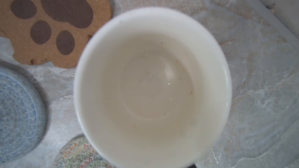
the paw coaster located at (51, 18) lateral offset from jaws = left 12 centimetres
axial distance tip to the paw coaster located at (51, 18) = 9 centimetres
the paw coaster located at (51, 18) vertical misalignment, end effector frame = up 10 centimetres
